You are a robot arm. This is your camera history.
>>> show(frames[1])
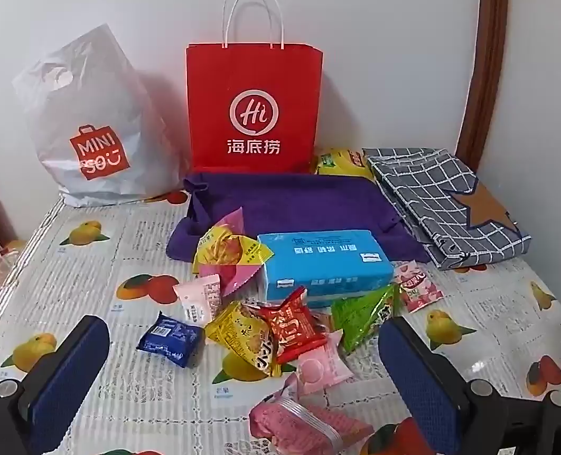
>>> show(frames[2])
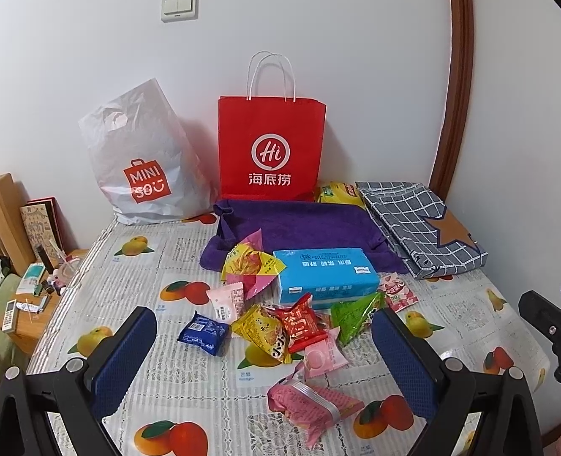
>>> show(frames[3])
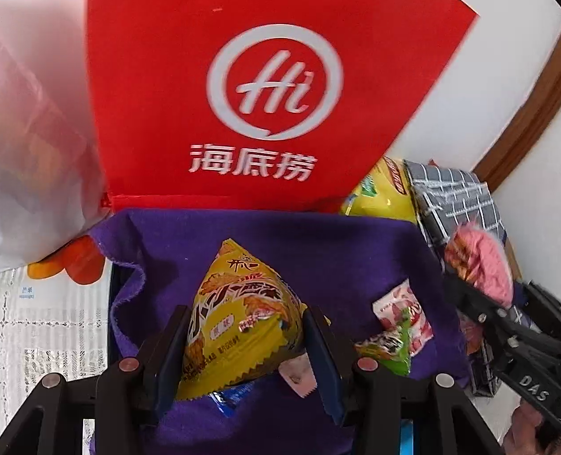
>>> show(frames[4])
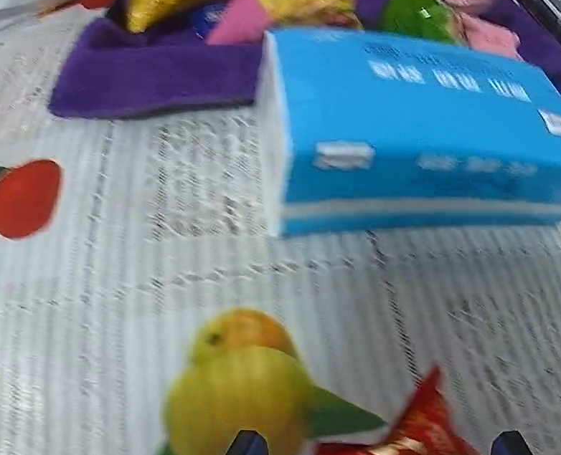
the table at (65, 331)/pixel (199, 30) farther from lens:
pixel (199, 30)
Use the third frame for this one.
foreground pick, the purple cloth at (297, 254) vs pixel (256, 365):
pixel (256, 365)
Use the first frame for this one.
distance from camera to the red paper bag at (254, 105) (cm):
52.7
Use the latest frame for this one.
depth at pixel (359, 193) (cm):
16.5
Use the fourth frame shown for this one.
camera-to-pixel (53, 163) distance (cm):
20.8
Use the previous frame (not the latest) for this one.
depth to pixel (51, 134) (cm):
13.7
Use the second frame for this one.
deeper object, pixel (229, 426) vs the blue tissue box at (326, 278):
blue tissue box at (326, 278)
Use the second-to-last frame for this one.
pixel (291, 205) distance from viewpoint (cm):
25.0
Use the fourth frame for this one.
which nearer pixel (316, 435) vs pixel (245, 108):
pixel (316, 435)
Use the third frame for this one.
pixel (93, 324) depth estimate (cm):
16.6
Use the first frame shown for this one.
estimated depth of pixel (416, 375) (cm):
8.2
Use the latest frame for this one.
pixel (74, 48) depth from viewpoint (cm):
21.4
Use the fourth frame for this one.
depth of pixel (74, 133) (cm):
22.2
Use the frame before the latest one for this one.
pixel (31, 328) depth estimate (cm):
13.8
